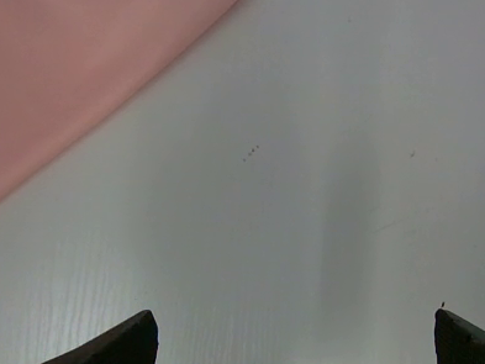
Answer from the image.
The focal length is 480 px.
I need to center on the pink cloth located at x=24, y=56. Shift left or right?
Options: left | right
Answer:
left
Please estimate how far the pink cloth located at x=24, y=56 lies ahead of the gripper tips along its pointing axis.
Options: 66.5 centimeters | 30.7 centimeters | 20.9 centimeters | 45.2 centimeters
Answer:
20.9 centimeters
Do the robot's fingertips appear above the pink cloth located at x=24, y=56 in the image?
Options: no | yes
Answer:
no
